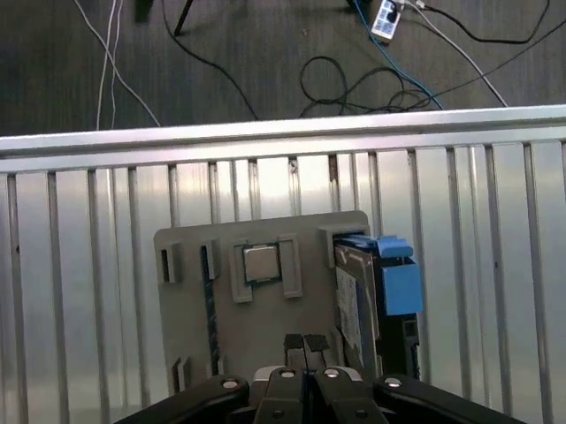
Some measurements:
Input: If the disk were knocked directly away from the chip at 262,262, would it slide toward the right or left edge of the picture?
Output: right
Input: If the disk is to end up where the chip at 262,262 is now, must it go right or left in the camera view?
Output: left
